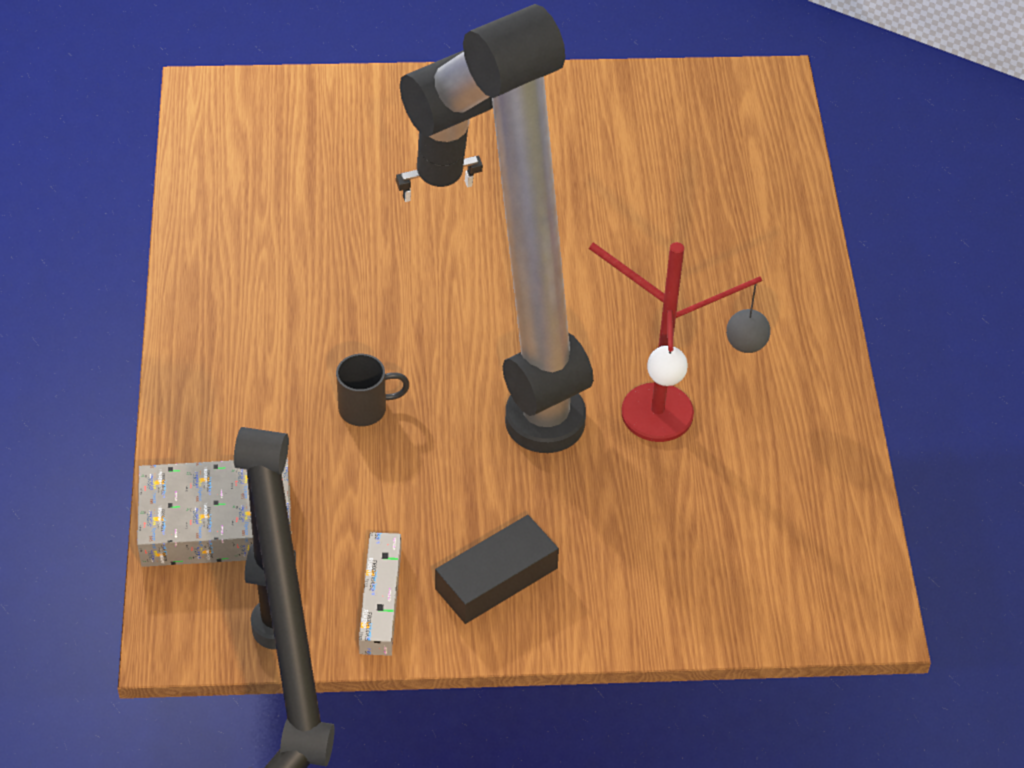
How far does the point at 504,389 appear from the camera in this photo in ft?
11.111

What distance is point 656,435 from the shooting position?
3.319 m

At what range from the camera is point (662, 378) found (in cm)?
308.7

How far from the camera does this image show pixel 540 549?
313.4 cm

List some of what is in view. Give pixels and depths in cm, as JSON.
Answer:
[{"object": "box", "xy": [380, 594], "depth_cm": 309.6}]

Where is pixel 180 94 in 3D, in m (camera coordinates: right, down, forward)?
(-0.572, -0.500, 3.787)

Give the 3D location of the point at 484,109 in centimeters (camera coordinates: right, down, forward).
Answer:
(-3.9, -38.8, 310.1)

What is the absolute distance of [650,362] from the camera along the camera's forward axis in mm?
3095

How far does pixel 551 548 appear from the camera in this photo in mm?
3135

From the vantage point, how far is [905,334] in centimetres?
448.9

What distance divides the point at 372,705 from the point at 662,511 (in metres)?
0.896

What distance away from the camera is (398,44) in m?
5.010

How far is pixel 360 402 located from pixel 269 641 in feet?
1.373

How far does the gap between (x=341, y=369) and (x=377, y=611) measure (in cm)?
41.9

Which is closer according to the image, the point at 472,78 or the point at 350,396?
the point at 472,78

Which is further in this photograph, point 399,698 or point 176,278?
point 399,698

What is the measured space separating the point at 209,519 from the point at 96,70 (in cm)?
205.8

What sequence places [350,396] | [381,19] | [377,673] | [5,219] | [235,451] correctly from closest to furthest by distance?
[235,451], [377,673], [350,396], [5,219], [381,19]
